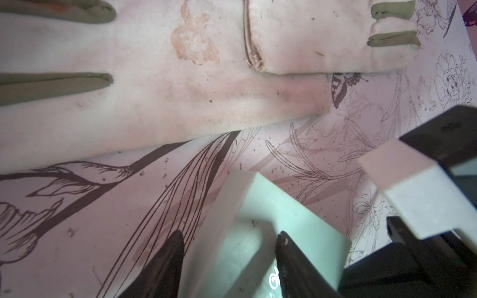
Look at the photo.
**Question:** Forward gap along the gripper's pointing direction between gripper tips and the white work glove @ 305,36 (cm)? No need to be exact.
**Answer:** 11

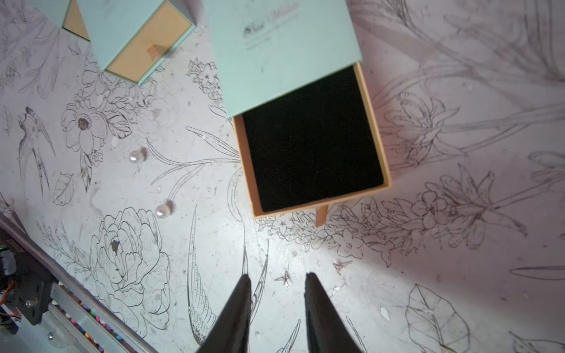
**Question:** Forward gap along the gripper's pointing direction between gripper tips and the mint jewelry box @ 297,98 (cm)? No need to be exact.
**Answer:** 8

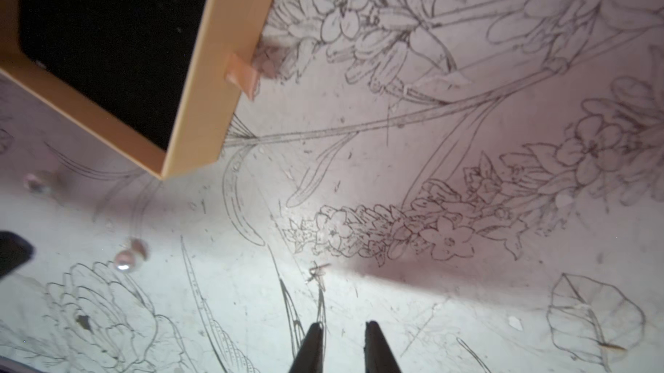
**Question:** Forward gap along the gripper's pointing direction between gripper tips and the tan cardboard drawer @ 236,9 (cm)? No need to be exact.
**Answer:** 4

